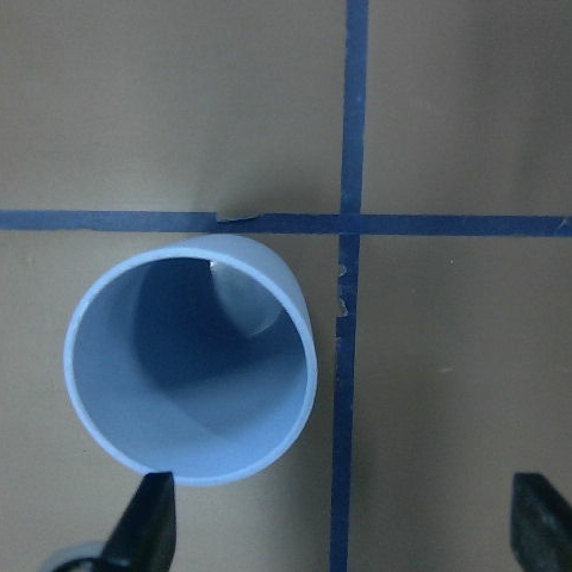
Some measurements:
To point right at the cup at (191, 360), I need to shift 6.1 cm to the left and 1.4 cm up.
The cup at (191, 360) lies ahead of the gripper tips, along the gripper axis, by 9.5 cm.
